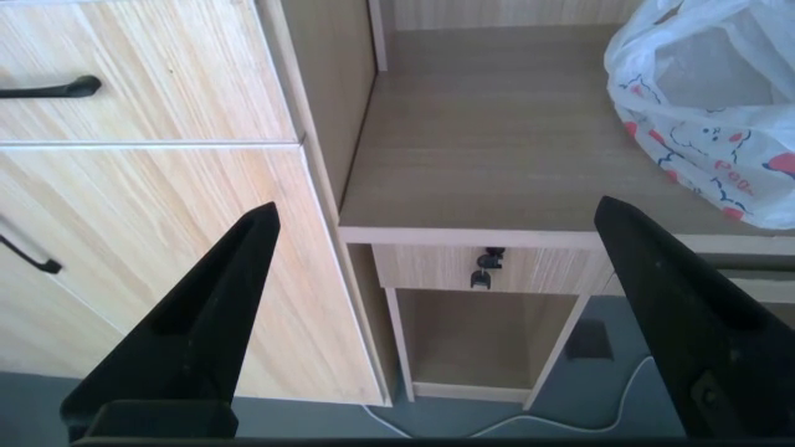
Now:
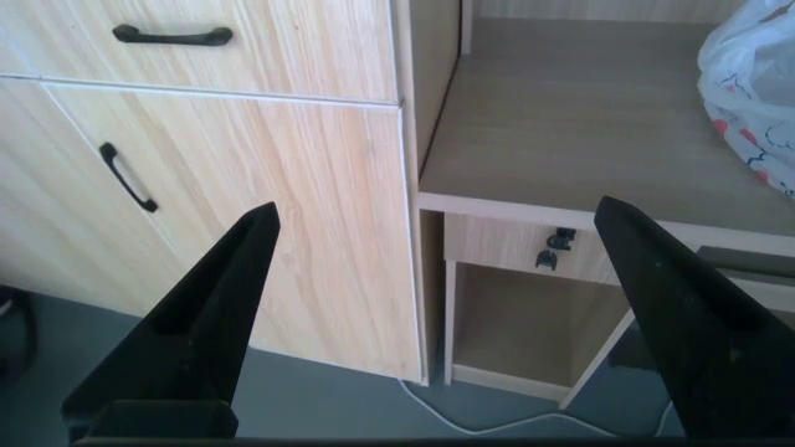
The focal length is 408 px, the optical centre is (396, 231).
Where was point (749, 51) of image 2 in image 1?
[649, 52]
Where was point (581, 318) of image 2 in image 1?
[533, 320]
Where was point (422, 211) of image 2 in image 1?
[349, 245]
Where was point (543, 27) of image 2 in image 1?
[458, 38]
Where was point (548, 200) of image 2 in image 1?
[472, 221]
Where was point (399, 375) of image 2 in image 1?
[360, 401]
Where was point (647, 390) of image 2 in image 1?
[604, 379]
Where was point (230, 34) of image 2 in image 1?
[97, 82]
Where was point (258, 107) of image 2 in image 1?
[149, 156]
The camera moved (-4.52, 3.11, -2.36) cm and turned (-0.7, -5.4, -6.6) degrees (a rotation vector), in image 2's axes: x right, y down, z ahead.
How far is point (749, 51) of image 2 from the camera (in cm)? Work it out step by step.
Same point in image 1: (649, 52)
Lens distortion: small
Corrected for the turn = (649, 52) rotated by (0.7, 5.4, 6.6) degrees = (729, 68)
Shift in x = 729 - 749 = -20 px
Pixels from centre = 729 - 396 = 333 px
Depth = (focal length × move right - pixels from centre × move ahead) / shift = (408 × (-4.52) - 333 × (-2.36)) / (-20) = (-1844.16 - (-785.88)) / (-20) = -1058.28 / (-20) = 52.9 cm
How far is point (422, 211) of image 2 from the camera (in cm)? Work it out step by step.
Same point in image 1: (349, 245)
Lens distortion: small
Corrected for the turn = (349, 245) rotated by (0.7, 5.4, 6.6) degrees = (387, 237)
Shift in x = 387 - 422 = -35 px
Pixels from centre = 387 - 396 = -9 px
Depth = (focal length × move right - pixels from centre × move ahead) / shift = (408 × (-4.52) - (-9) × (-2.36)) / (-35) = (-1844.16 - 21.24) / (-35) = -1865.4 / (-35) = 53.3 cm
